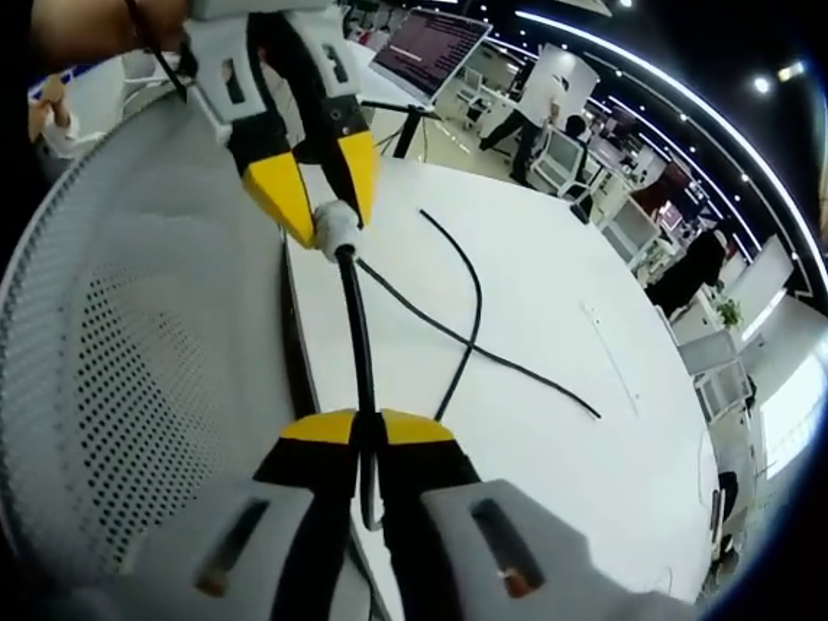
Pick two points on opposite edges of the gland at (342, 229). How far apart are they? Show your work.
Actual span: about 1.9 cm
Opposite edges: (316, 232), (359, 228)
Span in the image = sqrt((359 - 316)^2 + (232 - 228)^2) = 43 px
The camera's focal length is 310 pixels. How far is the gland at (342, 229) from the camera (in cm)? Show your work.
Depth = focal length * actual span / span in the image = 310 * 1.9 / 43 = 13.7 cm
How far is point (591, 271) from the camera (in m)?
0.678
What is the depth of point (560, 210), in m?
0.904
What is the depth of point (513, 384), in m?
0.353
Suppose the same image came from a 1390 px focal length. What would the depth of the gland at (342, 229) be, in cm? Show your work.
Depth = focal length * actual span / span in the image = 1390 * 1.9 / 43 = 61.4 cm
